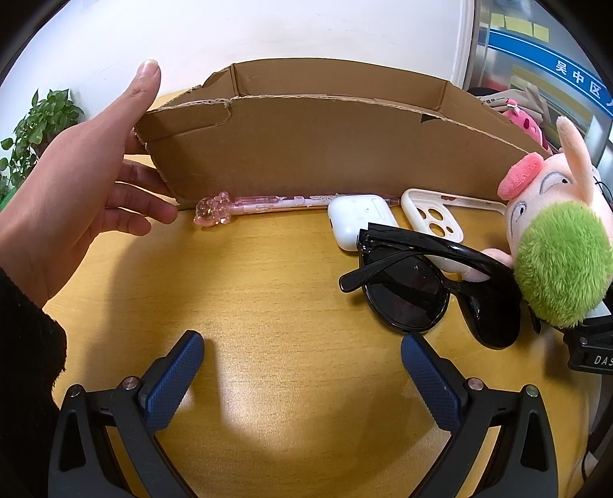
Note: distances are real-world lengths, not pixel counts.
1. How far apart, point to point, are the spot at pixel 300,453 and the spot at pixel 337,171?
~162 millimetres
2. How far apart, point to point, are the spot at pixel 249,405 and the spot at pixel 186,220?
~140 millimetres
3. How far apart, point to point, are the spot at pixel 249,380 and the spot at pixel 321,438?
~44 millimetres
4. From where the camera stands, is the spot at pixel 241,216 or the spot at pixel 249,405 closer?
That would be the spot at pixel 249,405.
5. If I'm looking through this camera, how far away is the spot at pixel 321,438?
Approximately 86 millimetres.
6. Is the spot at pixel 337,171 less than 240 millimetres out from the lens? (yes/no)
Yes
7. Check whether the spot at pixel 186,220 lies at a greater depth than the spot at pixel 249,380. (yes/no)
Yes
